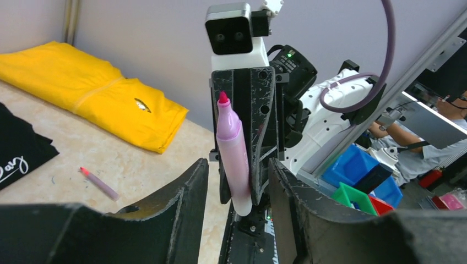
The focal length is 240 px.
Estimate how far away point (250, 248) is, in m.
0.54
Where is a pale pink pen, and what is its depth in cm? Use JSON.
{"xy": [102, 186], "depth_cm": 48.3}
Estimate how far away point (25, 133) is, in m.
0.46
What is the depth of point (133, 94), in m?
0.73
